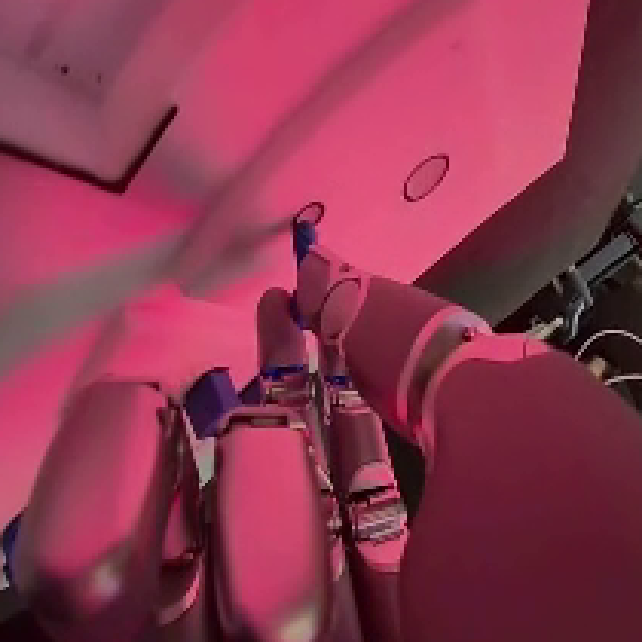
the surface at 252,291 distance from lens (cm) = 16.9
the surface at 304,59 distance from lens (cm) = 10.0
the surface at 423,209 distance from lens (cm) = 19.1
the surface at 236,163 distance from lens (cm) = 11.6
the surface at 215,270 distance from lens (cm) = 14.6
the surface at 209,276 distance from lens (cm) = 14.7
